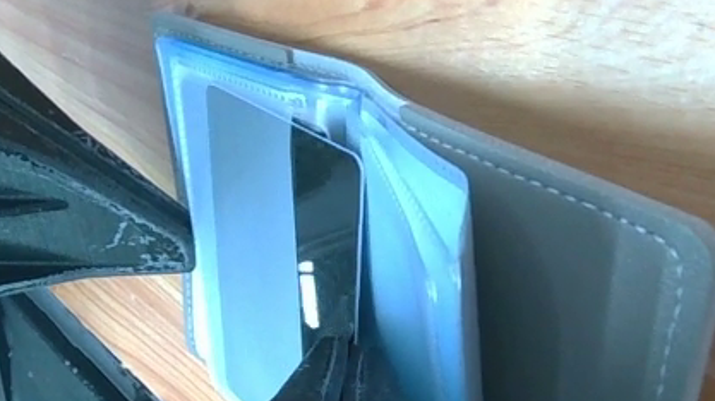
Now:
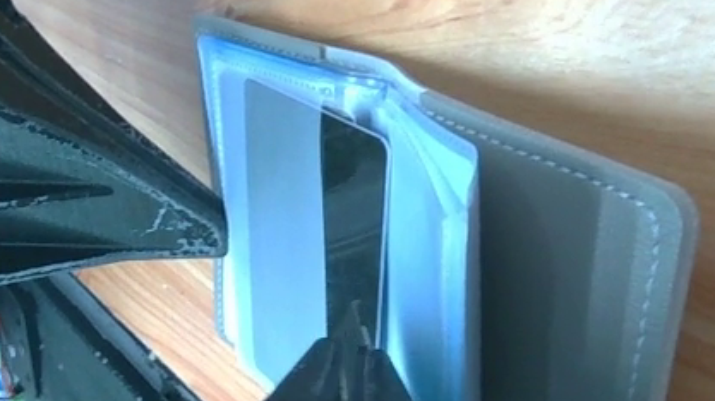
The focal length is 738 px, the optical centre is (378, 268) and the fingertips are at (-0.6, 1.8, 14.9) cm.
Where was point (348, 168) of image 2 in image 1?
[322, 175]
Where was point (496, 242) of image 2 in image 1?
[492, 276]
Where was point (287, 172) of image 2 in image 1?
[255, 179]
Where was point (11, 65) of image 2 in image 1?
out of view
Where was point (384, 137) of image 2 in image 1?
[361, 157]
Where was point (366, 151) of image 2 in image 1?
[340, 161]
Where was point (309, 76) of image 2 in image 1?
[276, 83]
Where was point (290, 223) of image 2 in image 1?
[260, 234]
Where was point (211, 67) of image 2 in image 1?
[172, 72]
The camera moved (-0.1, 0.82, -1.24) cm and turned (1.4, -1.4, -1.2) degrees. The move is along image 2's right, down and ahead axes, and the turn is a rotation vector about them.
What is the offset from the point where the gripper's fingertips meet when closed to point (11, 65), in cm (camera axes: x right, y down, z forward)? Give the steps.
Same point in image 1: out of view, so can't triangulate
Estimated depth ≈ 18.0 cm
Right of the camera = (x - centre x) * depth / focal length = (11 - 378) * 18.0 / 738 = -9.0 cm
Down from the camera = (y - centre y) * depth / focal length = (65 - 268) * 18.0 / 738 = -5.0 cm
From the fingertips = (right, down, depth) - fingertips = (-9.0, -5.0, 18.0) - (-0.6, 1.8, 14.9) = (-8.4, -6.8, 3.1) cm
Between the fingers? no
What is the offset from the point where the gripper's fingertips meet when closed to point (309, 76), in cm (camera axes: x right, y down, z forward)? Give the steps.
Same point in image 1: (276, 83)
Lens distortion: small
Corrected for the turn = (276, 83) rotated by (-1.4, 1.4, 1.2) degrees = (299, 101)
Parallax in y = 101 - 76 = 25 px
Pixels from centre = 101 - 268 = -167 px
Depth = (focal length * move down - pixels from centre * move ahead) / parallax = (738 * 0.82 - (-167) * (-1.24)) / 25 = (605.16 - 207.08) / 25 = 398.08 / 25 = 15.9 cm
Right of the camera = (x - centre x) * depth / focal length = (309 - 378) * 15.9 / 738 = -1.5 cm
Down from the camera = (y - centre y) * depth / focal length = (76 - 268) * 15.9 / 738 = -4.1 cm
From the fingertips = (right, down, depth) - fingertips = (-1.5, -4.1, 15.9) - (-0.6, 1.8, 14.9) = (-0.9, -5.9, 1.0) cm
Between the fingers? no
